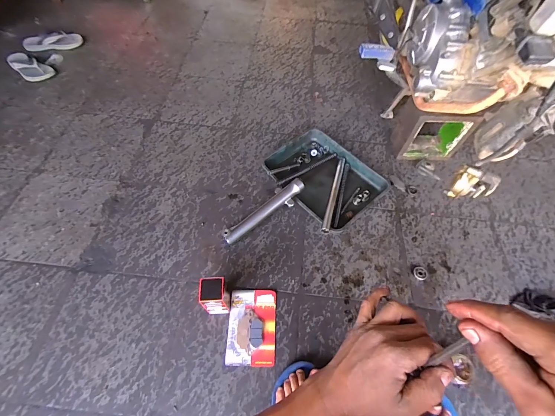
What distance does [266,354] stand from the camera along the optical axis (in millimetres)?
653

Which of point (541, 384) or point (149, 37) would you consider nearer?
point (541, 384)

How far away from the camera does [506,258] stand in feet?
2.63

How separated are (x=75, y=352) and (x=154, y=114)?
2.630 feet

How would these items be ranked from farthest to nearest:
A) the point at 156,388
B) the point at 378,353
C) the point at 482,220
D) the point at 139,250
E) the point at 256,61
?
the point at 256,61
the point at 482,220
the point at 139,250
the point at 156,388
the point at 378,353

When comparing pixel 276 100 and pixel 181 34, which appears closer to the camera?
pixel 276 100

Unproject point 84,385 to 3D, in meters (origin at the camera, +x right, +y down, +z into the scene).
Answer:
(-0.435, 0.400, 0.619)

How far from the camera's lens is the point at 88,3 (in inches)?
56.96

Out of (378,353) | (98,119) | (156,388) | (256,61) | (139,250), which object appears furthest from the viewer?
(256,61)

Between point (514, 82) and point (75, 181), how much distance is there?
120.1 cm

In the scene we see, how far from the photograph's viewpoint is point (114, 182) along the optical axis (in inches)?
34.53

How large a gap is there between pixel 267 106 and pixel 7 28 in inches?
54.82

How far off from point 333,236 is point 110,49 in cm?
127.4

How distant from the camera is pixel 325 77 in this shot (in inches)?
47.92

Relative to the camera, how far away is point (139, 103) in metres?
1.08

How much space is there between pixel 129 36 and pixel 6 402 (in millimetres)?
1427

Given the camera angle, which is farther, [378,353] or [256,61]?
[256,61]

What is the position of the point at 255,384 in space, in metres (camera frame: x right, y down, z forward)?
(-0.049, 0.400, 0.625)

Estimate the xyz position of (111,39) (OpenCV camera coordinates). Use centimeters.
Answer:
(-76.9, -77.8, 127.4)

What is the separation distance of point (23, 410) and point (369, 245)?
2.986 feet

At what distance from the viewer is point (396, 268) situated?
2.538 feet

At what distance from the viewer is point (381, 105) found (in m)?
1.13

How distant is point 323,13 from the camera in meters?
1.53
